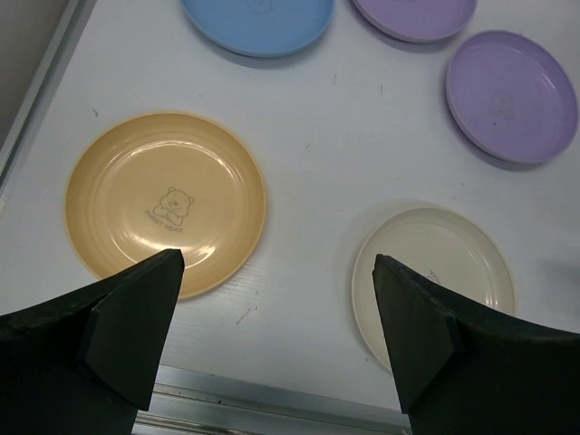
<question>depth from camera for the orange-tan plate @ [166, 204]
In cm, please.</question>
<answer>37.7 centimetres</answer>
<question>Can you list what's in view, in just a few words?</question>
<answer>Colored plates, white surface, black gripper fingers</answer>
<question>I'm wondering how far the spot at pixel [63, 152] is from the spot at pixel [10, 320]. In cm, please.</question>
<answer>36.5 centimetres</answer>
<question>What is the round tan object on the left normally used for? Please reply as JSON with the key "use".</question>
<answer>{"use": "serving or holding food"}</answer>
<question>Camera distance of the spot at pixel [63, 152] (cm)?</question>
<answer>37.5 centimetres</answer>
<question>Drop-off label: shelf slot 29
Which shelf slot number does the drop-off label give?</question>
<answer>The label gives shelf slot 29.</answer>
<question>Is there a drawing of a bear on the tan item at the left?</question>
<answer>Yes, there is a line drawing of a bear in the middle of it.</answer>
